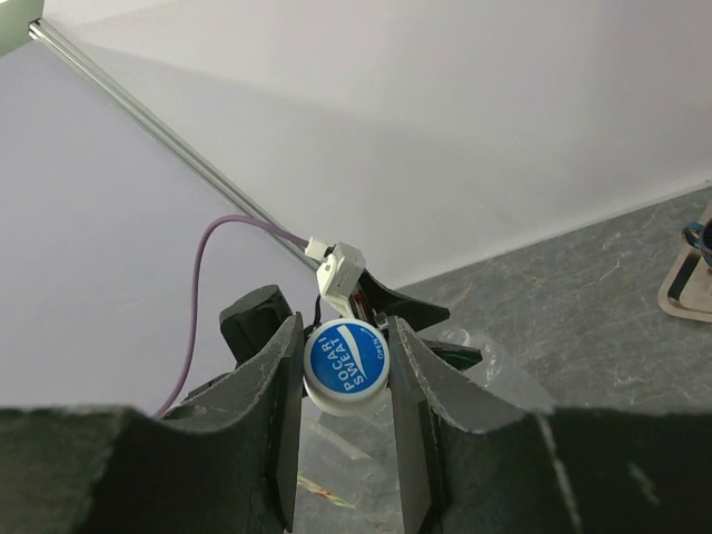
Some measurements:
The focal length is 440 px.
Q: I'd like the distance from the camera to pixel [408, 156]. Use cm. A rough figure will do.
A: Approximately 80 centimeters.
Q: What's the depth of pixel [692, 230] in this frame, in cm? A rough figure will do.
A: Approximately 51 centimeters.
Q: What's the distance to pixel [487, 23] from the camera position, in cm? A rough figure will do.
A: Approximately 59 centimeters.
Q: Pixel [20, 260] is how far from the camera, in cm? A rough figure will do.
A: Approximately 76 centimeters.
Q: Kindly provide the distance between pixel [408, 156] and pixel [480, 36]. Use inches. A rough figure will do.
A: Approximately 10 inches.
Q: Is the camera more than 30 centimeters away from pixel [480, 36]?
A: Yes.
